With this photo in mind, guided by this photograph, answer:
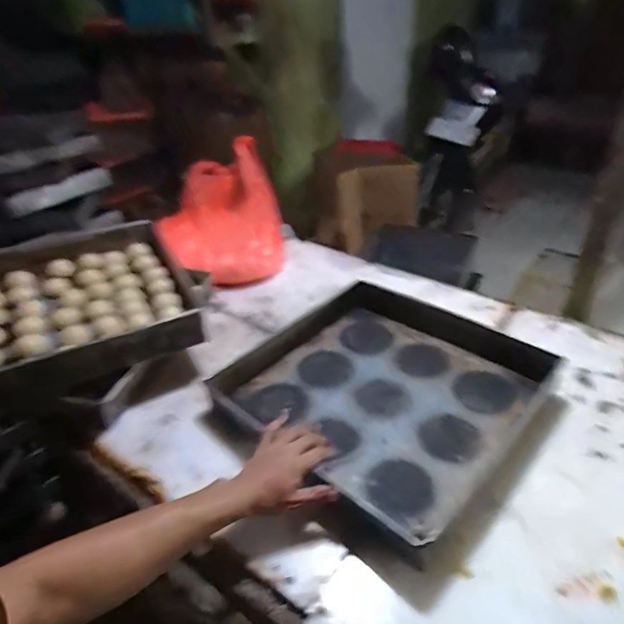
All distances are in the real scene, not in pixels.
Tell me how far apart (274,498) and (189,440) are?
219mm

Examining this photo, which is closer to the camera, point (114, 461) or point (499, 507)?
point (499, 507)

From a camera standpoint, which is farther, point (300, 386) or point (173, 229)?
point (173, 229)

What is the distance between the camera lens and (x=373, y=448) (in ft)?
2.250

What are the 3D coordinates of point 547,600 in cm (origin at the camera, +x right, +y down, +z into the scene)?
(25.3, 31.1, 50.5)

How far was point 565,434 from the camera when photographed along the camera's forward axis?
2.240ft

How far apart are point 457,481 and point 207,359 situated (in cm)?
49.6

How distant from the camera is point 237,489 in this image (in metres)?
0.543

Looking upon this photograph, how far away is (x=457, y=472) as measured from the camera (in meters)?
0.619

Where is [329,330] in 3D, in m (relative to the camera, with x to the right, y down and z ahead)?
(0.035, 0.038, 0.936)

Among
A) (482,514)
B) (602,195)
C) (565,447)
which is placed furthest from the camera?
(602,195)

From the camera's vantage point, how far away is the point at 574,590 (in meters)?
0.511

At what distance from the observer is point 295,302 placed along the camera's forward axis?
1040mm

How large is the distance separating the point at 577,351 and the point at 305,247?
659 millimetres

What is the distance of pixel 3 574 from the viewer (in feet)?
1.289

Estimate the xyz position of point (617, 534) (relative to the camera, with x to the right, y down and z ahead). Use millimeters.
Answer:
(367, 267, 563)

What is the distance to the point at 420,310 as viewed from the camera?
0.875 m

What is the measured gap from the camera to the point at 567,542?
0.553 metres

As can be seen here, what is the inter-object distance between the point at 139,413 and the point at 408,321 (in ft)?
1.659

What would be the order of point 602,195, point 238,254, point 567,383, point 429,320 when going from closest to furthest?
point 567,383 < point 429,320 < point 238,254 < point 602,195

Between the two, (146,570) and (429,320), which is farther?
(429,320)

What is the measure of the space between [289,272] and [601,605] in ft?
2.751

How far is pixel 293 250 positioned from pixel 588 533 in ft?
2.769
